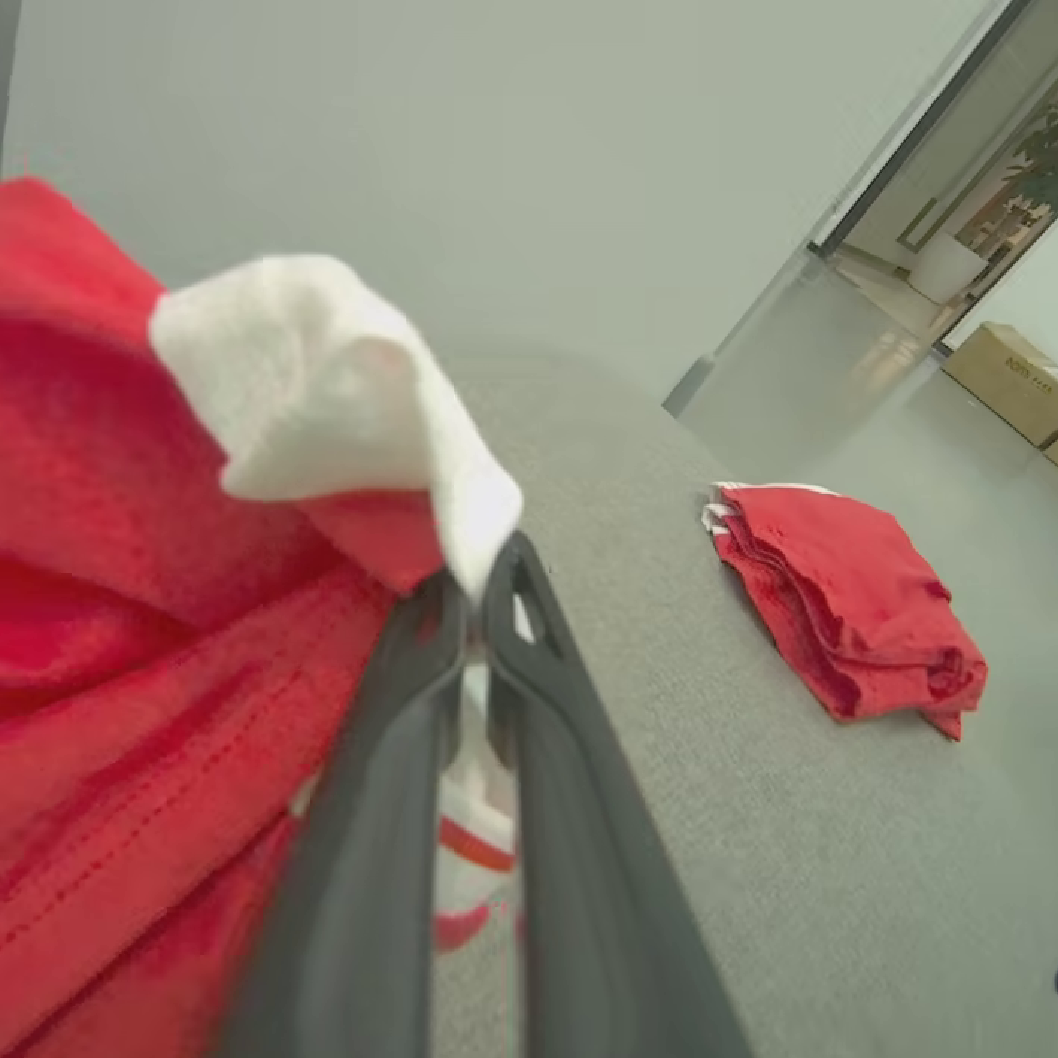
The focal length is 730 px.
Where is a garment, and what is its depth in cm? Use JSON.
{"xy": [848, 591], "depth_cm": 36.3}
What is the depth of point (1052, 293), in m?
2.977
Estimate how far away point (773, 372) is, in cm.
223.4
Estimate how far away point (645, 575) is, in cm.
35.1
